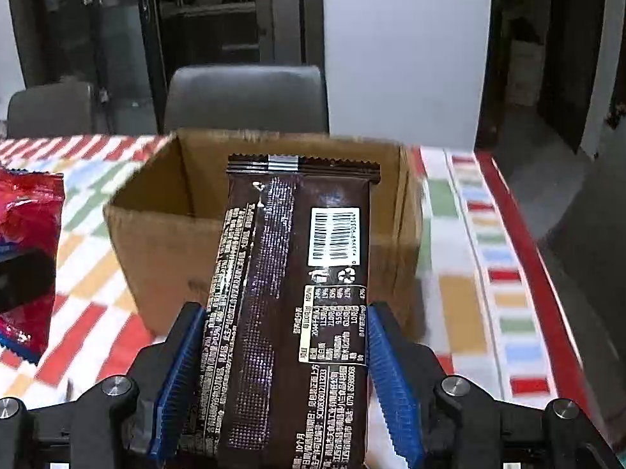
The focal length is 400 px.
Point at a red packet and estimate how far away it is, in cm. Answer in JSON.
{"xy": [15, 210], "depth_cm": 11.2}
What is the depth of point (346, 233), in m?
0.129
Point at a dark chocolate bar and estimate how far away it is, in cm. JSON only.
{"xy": [280, 414], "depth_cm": 9.4}
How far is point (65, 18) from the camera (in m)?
1.559
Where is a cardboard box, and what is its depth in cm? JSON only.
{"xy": [163, 218], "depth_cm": 26.0}
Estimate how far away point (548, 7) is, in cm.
247.9
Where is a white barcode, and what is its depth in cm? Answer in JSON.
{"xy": [334, 244], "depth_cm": 12.6}
